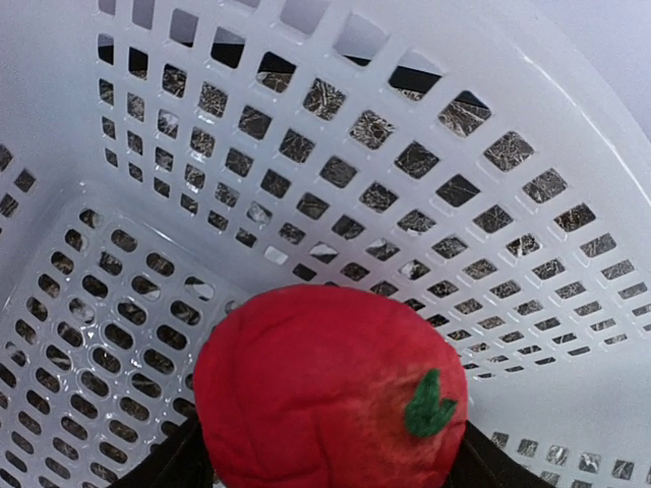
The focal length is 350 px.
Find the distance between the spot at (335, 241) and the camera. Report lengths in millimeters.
about 92 mm

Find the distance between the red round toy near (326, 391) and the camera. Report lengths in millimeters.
about 61 mm

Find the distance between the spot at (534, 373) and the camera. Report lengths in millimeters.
about 104 mm

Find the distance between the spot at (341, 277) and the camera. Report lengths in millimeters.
about 103 mm

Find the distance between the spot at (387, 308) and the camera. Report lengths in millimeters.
about 76 mm

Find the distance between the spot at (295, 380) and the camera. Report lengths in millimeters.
about 62 mm

